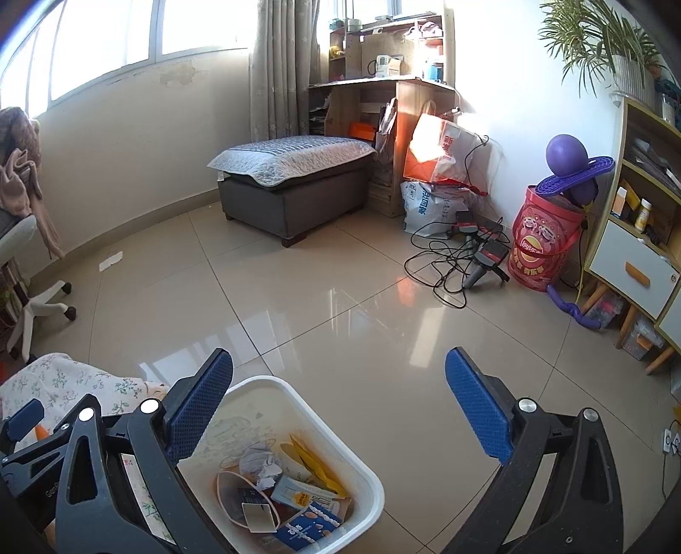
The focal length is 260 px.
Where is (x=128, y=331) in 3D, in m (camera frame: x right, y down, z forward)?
(-0.728, 0.181, 0.668)

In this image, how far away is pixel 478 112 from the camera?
0.906 m

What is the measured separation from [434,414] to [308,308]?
462mm

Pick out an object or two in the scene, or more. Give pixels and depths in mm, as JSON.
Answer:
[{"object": "red snack bucket", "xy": [540, 243], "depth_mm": 723}]

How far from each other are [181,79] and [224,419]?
69.45 inches

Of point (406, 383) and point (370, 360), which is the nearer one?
point (406, 383)

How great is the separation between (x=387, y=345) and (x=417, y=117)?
3.401 feet

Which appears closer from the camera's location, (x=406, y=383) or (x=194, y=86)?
(x=406, y=383)

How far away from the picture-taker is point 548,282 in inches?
30.52

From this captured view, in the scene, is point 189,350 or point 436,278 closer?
point 189,350

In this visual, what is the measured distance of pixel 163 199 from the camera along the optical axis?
1.358 metres

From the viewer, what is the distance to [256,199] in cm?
101.8

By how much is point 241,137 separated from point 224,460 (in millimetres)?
1754

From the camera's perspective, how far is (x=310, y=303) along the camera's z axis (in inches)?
31.33

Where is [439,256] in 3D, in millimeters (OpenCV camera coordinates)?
(392, -88, 992)

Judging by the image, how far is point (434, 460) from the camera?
1.363ft

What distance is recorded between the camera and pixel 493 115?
853 mm

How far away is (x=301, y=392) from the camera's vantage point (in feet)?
1.823
